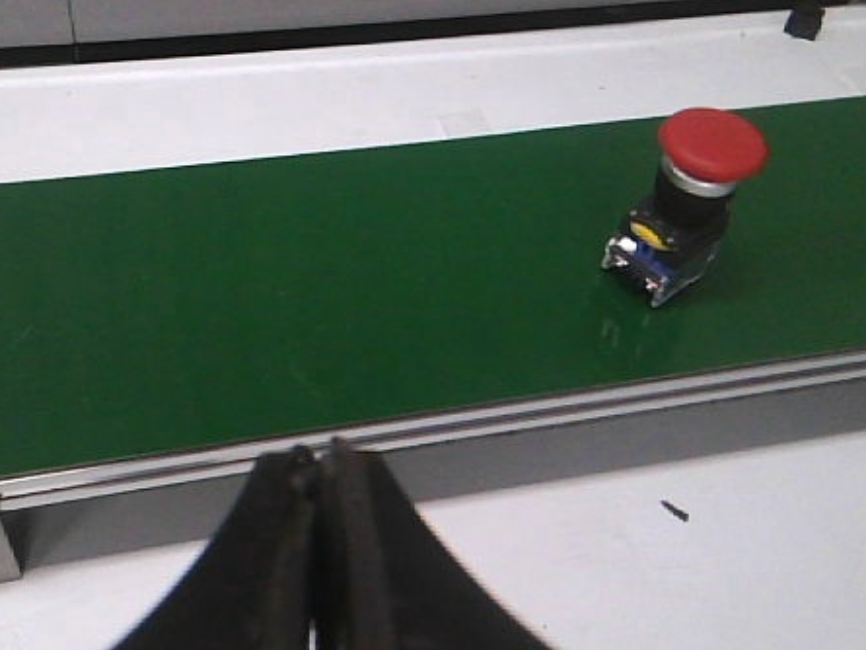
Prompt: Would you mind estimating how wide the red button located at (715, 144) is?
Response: Approx. 3.6 cm

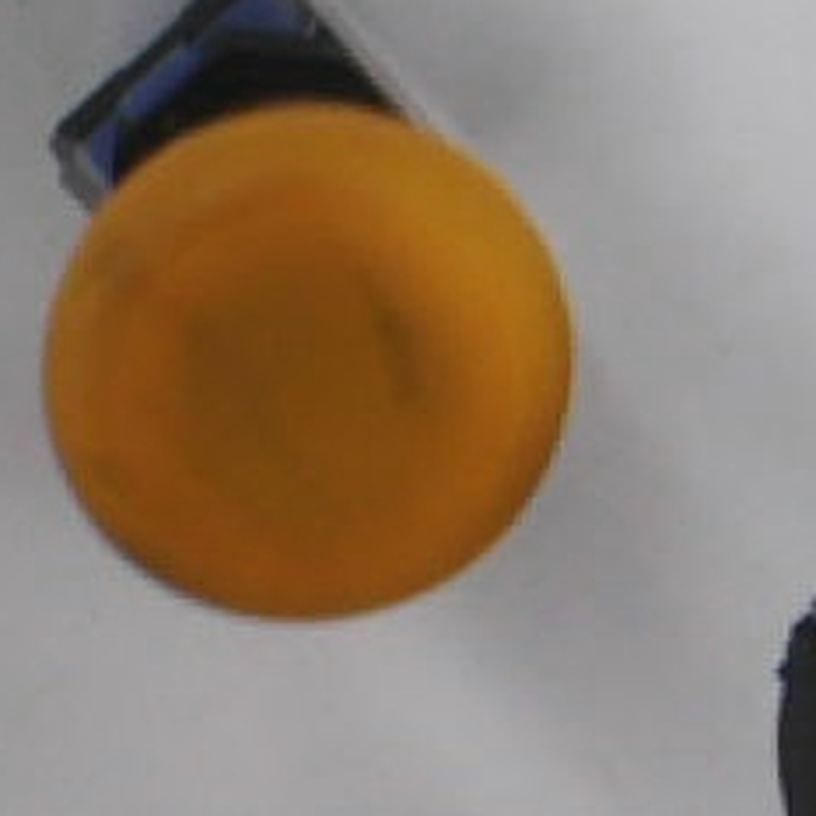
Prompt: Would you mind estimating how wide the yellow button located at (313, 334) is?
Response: Approx. 3.7 cm

